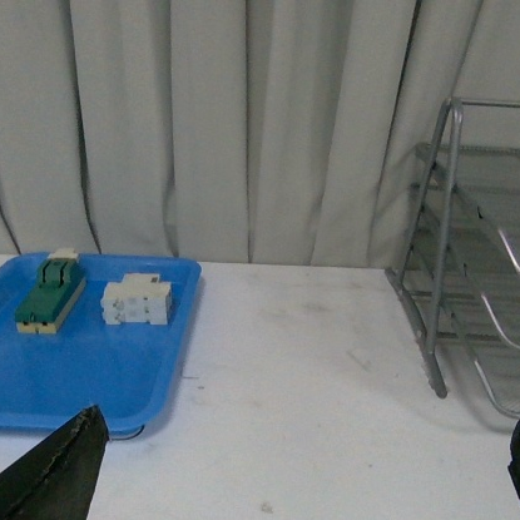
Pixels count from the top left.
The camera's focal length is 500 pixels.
Which way should the white block component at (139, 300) slide to get farther from the centre of the photo, right or left? Answer in JSON.
=> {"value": "left"}
If I add a logo on one half, which half makes it overlap the white block component, right or left? Answer in JSON.
=> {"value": "left"}
